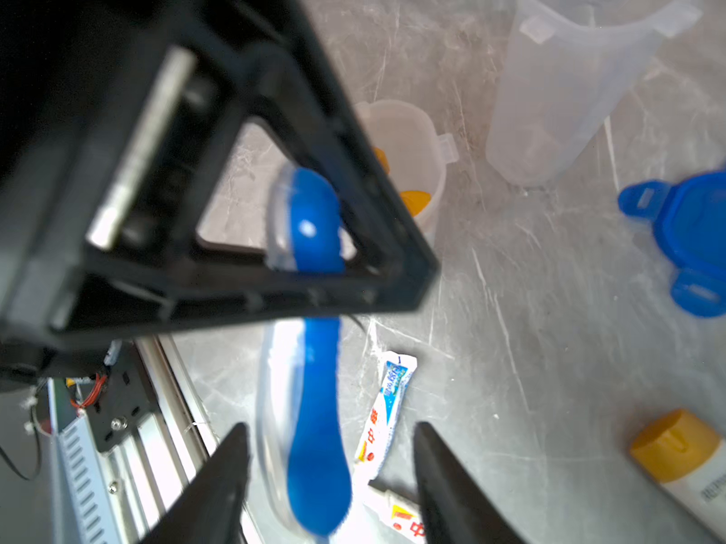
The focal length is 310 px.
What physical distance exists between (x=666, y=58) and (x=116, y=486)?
0.626 m

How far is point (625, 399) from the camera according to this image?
0.761 feet

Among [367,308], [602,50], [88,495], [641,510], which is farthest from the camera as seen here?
[88,495]

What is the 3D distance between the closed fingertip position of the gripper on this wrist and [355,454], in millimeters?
176

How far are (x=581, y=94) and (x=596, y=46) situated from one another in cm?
3.2

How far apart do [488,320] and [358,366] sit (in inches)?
4.46

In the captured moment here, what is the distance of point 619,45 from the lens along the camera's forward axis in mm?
163

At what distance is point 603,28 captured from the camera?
0.157 m

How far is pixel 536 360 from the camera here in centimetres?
24.7

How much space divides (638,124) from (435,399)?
0.919ft

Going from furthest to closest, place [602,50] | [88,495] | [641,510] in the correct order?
1. [88,495]
2. [641,510]
3. [602,50]

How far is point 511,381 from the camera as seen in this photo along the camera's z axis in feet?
0.806

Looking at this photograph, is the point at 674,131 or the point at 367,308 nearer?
the point at 367,308

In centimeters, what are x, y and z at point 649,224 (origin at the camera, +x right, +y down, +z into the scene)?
(22.1, -3.5, 26.2)

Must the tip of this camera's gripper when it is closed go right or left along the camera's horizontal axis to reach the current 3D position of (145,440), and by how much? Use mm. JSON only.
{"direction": "left", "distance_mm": 203}

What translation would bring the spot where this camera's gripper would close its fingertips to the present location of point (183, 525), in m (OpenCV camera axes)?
(-0.025, -0.002, -0.039)

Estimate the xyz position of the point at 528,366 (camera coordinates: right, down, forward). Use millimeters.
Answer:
(123, 66, 247)

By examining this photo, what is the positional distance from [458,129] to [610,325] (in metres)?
0.205

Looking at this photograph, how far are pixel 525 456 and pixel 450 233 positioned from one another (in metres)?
0.168

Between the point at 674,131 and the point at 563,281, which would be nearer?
the point at 563,281

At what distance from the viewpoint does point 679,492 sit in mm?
201

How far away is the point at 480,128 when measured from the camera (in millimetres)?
316

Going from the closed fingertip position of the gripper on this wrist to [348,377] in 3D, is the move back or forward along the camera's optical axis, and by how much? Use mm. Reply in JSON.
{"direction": "forward", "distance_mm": 171}

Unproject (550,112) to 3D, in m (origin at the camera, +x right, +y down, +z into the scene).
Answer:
(0.120, -0.097, 0.210)

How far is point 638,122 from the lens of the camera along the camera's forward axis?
0.946 ft

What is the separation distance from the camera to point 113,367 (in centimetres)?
29.8

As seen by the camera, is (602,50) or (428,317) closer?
(602,50)
